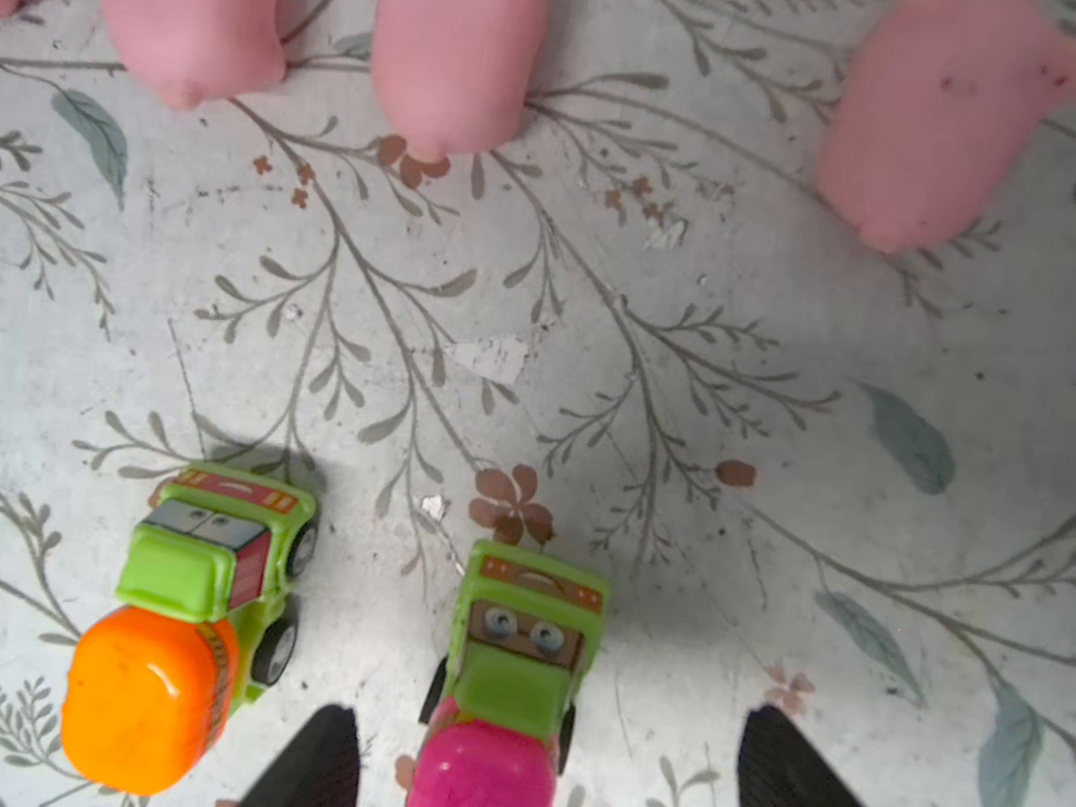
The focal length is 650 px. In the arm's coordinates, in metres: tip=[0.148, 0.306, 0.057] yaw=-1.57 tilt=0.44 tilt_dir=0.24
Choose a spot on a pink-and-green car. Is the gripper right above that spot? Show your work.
Pink-and-green car: pixel (519, 649)
Spot straight below the gripper: (557, 668)
Error right in the picture ≈ -0.007 m
Error up in the picture ≈ 0.003 m
Picture right, in the arm's axes = (cos(yaw), sin(yaw)) = (cos(-1.57), sin(-1.57)) = (0.001, -1.000)
Picture up, in the arm's axes = (-sin(yaw), cos(yaw)) = (1.000, 0.001)
Move = error right × picture right + error up × picture up = -0.007 × (0.001, -1.000) + 0.003 × (1.000, 0.001) = (0.003, 0.007) m
Goal = tip + move = (0.148, 0.306) + (0.003, 0.007) = (0.151, 0.313) m
Distance to move = √(0.003² + 0.007²) = 0.008 m
Lined up (within 0.02 m)? 0.008 < 0.02, so yes
